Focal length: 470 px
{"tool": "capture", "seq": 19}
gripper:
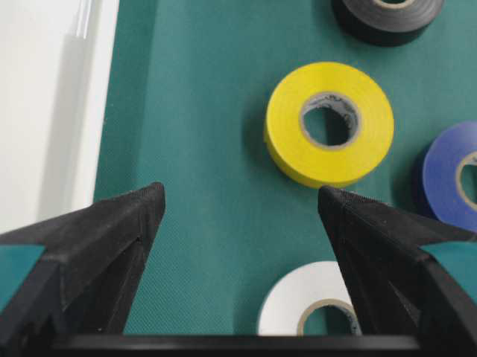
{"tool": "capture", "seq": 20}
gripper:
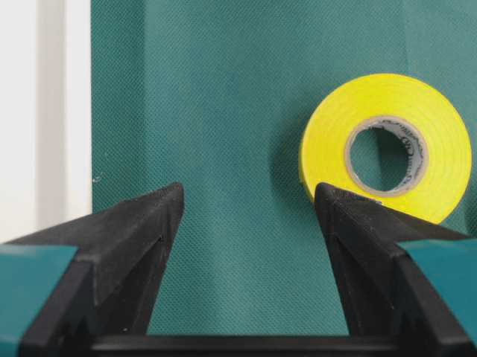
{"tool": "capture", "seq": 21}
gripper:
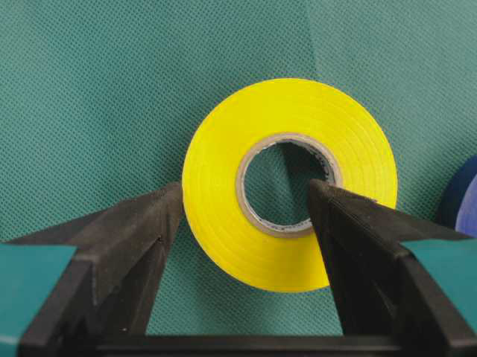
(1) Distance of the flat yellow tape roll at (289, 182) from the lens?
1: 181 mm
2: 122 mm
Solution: 1
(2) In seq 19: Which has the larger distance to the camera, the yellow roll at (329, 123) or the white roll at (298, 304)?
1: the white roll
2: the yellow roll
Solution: 2
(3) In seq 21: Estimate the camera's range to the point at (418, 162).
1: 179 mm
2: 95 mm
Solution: 1
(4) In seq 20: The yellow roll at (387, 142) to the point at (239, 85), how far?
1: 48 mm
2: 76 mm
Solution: 2
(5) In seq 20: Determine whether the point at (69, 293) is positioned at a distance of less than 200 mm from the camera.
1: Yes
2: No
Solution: 1
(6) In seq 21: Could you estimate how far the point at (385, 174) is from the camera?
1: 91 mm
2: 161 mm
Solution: 2
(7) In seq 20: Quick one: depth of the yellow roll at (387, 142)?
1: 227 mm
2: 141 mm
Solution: 1
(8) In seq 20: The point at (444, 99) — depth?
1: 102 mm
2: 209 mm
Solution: 2
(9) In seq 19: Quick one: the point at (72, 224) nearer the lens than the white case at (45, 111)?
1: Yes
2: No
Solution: 1
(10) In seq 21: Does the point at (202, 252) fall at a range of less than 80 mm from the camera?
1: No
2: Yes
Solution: 1
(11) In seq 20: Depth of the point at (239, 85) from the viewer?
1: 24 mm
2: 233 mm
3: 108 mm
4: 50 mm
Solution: 2
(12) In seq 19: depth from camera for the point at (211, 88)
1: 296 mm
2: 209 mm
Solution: 1
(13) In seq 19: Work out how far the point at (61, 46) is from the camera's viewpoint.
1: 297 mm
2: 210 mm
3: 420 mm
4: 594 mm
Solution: 1
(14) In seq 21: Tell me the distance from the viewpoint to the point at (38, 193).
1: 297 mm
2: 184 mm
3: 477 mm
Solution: 2
